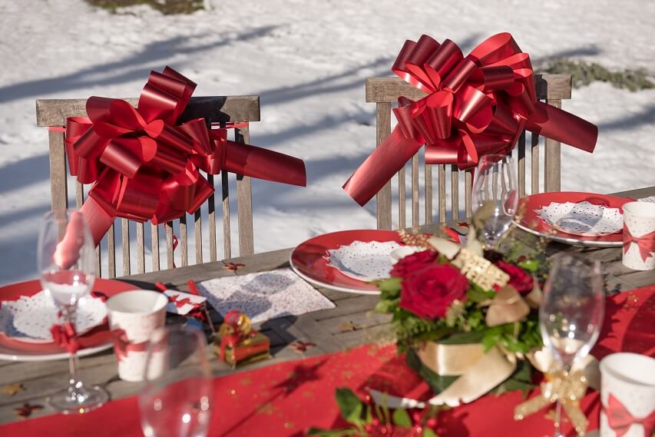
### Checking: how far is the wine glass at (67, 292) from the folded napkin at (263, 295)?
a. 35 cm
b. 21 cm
a. 35 cm

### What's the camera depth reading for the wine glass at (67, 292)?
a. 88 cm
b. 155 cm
b. 155 cm

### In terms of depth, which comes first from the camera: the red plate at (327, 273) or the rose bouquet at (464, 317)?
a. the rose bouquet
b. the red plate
a. the rose bouquet

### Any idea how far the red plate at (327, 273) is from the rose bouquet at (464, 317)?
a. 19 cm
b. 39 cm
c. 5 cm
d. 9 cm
b. 39 cm

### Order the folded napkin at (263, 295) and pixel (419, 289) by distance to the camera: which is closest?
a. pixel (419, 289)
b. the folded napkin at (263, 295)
a. pixel (419, 289)

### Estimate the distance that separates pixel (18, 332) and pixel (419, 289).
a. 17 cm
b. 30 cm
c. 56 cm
c. 56 cm

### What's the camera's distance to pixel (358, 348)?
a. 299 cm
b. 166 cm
b. 166 cm

